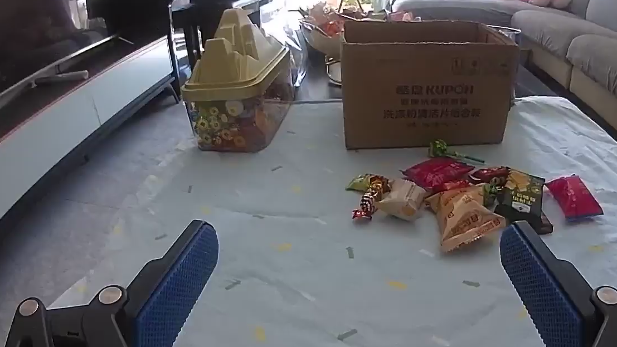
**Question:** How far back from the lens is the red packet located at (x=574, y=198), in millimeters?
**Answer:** Roughly 316 millimeters.

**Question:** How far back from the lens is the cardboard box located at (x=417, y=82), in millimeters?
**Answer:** Roughly 425 millimeters.

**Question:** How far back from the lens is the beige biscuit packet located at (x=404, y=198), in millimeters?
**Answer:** Roughly 335 millimeters.

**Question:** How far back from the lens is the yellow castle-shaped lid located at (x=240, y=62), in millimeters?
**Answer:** Roughly 446 millimeters.

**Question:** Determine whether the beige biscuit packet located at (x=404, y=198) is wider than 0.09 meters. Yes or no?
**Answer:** No.

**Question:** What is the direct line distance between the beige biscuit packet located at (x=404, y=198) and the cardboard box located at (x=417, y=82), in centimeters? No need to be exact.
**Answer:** Roughly 16 centimeters.

